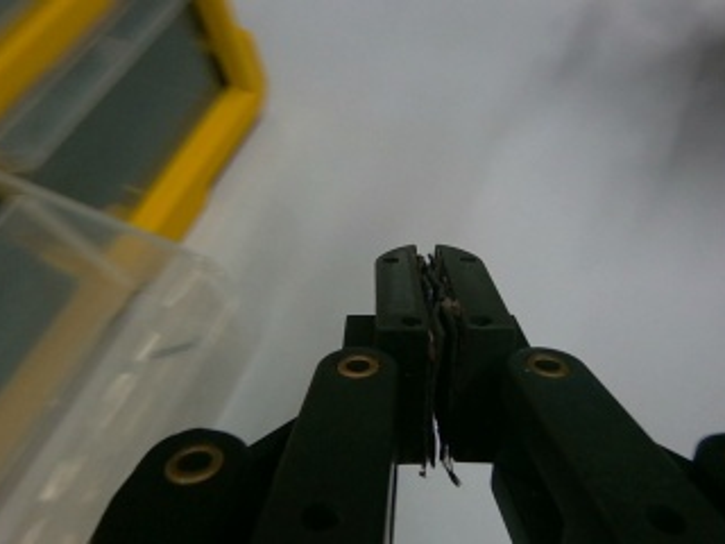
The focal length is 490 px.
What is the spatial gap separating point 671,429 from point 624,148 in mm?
151

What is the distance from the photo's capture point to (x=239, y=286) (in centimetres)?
25.0

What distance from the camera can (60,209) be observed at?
158 mm

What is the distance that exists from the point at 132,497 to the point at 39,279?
0.158 meters

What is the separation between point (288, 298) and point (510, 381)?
18.3 cm

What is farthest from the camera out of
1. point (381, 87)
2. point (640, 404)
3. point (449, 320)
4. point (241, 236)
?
point (381, 87)

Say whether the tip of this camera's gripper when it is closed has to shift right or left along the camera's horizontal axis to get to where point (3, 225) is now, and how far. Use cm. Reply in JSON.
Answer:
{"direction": "left", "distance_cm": 12.6}

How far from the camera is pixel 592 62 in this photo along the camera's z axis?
0.297m

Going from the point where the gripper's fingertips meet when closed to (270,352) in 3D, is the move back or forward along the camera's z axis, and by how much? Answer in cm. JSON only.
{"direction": "forward", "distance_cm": 12.1}

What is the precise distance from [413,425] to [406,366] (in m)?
0.010

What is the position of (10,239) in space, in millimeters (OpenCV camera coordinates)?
(-114, -11, 162)

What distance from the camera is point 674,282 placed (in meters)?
0.233

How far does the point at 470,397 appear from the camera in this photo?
0.265 ft

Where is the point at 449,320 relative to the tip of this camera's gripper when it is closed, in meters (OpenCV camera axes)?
(0.002, 0.001, -0.028)

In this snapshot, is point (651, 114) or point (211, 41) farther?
point (651, 114)

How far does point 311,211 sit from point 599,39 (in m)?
0.215

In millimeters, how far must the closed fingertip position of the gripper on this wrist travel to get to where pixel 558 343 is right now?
139

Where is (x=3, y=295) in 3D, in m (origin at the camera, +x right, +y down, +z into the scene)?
(-0.121, 0.008, 0.169)

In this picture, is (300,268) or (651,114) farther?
(651,114)

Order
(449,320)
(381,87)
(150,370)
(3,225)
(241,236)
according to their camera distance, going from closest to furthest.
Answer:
1. (449,320)
2. (3,225)
3. (150,370)
4. (241,236)
5. (381,87)

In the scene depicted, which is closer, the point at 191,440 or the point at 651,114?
the point at 191,440

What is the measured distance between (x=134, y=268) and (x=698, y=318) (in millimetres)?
262

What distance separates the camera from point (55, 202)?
152mm

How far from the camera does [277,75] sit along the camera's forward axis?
0.312 meters

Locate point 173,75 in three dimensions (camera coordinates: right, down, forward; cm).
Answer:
(-9.0, -9.3, 23.6)

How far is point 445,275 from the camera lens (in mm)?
101

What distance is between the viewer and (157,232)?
0.242m
